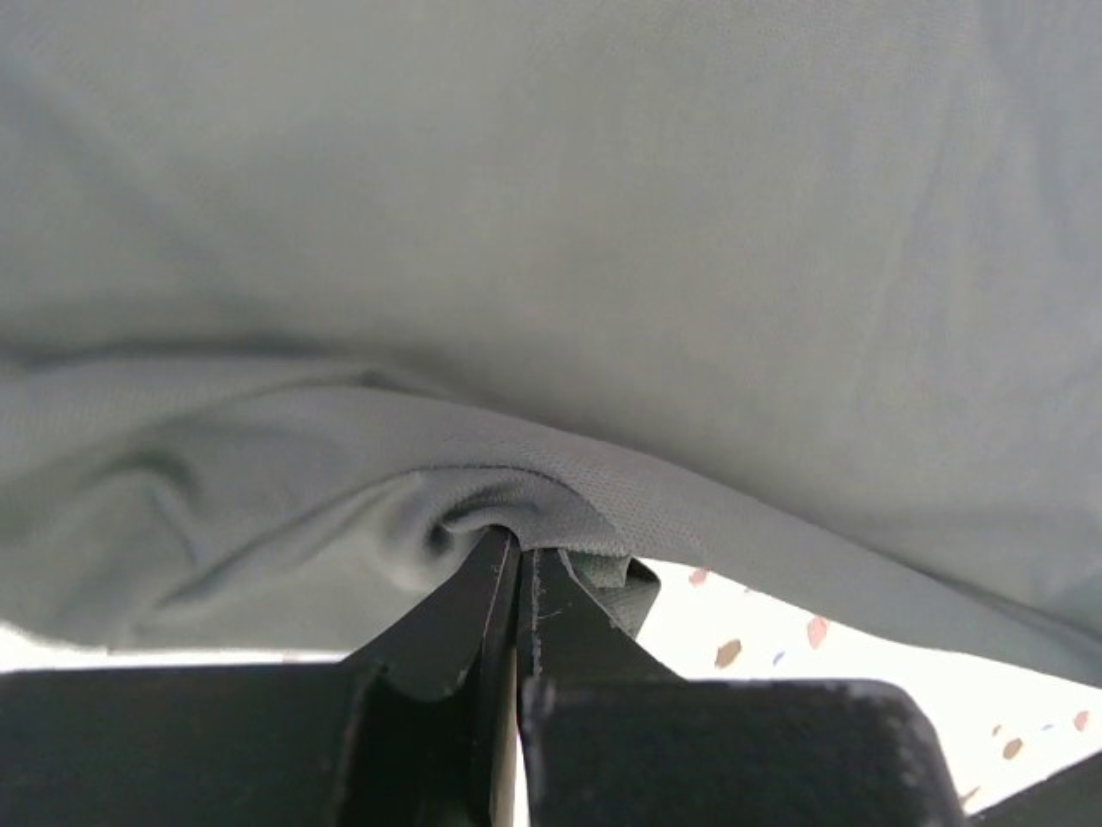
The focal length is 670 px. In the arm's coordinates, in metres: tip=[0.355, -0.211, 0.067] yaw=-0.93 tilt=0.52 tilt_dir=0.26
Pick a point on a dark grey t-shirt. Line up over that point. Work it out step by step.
Dark grey t-shirt: pixel (551, 224)
Spot straight below the gripper: (511, 491)
Error right in the image ≈ 0.017 m
Error up in the image ≈ 0.060 m
Image right, in the arm's axes = (cos(yaw), sin(yaw)) = (cos(-0.93), sin(-0.93)) = (0.598, -0.802)
Image up, in the arm's axes = (-sin(yaw), cos(yaw)) = (0.802, 0.598)
Move = error right × image right + error up × image up = 0.017 × (0.598, -0.802) + 0.060 × (0.802, 0.598) = (0.058, 0.022) m
Target = tip + move = (0.355, -0.211) + (0.058, 0.022) = (0.413, -0.189) m
Length of the move = √(0.058² + 0.022²) = 0.062 m
Lined up to begin with (within 0.02 m)? 0.062 ≥ 0.02, so no
